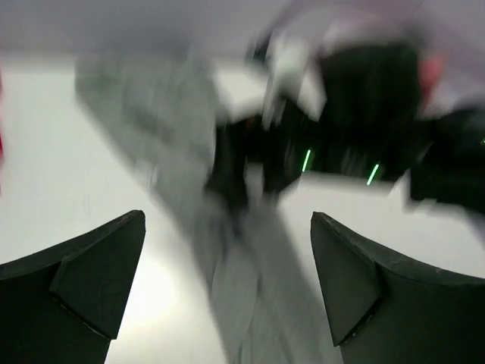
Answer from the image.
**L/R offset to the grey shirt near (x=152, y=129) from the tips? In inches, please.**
Left by 5.4 inches.

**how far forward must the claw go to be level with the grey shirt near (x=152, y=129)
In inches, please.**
12.0 inches.

